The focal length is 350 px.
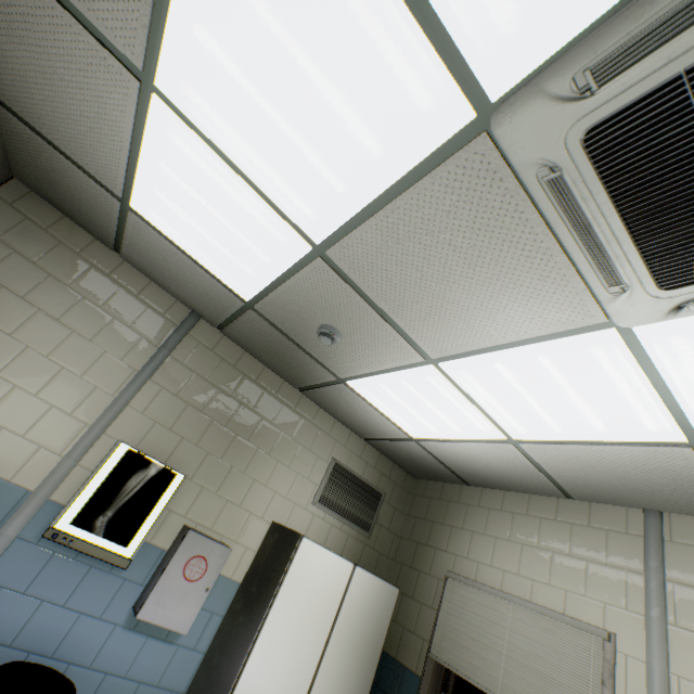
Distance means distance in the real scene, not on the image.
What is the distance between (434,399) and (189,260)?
205 cm

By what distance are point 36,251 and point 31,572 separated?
2211 millimetres

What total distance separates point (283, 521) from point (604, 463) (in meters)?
2.66

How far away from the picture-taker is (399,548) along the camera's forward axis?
3.93 meters

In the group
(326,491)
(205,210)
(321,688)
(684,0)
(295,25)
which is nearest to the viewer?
(684,0)

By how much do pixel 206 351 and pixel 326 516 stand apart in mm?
2045

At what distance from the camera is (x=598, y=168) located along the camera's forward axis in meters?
1.00

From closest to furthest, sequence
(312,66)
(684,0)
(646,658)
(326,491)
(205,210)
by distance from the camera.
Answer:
(684,0), (312,66), (205,210), (646,658), (326,491)

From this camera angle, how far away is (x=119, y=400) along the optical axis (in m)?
2.66

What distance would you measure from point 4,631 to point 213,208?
2.86 meters

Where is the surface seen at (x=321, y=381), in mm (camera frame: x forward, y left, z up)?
(3195, 235, -315)

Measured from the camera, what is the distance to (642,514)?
2.59 m

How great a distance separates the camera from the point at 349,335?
238 cm

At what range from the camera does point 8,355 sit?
238cm

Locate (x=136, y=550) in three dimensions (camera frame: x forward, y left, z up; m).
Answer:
(2.49, 1.51, -1.46)

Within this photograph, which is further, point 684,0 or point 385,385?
point 385,385

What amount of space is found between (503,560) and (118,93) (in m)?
4.18

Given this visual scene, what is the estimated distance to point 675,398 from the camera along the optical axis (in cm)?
164

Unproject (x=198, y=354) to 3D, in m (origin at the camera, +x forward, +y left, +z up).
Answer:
(3.12, 1.33, -0.06)

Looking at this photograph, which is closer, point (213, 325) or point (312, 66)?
point (312, 66)

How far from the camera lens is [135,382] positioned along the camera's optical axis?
9.00 feet

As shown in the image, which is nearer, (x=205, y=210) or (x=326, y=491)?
(x=205, y=210)

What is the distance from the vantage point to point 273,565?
277cm
